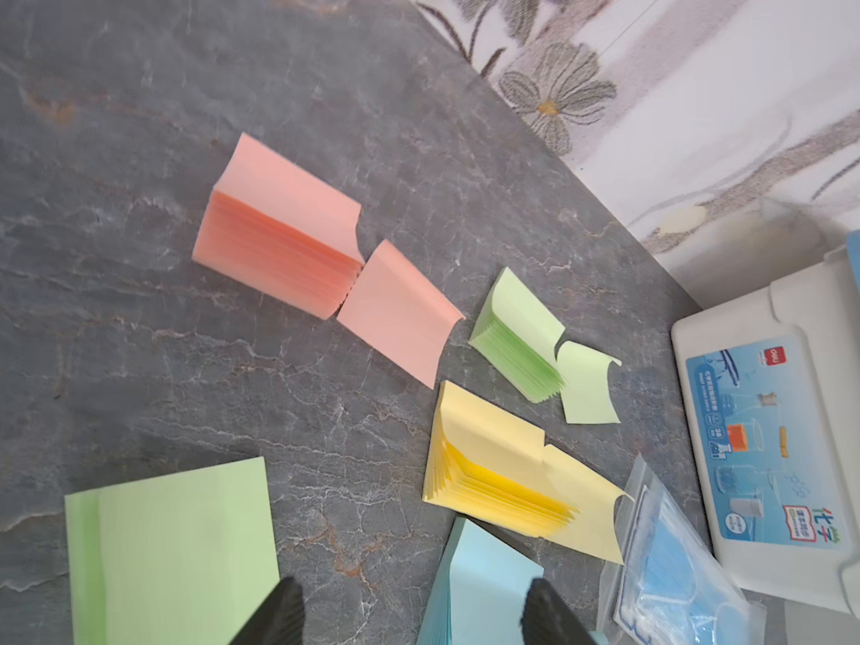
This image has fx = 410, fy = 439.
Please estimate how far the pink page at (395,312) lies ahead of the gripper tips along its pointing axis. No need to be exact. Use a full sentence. Along where the gripper points, the separation between its tips and the pink page at (395,312) is 0.19 meters.
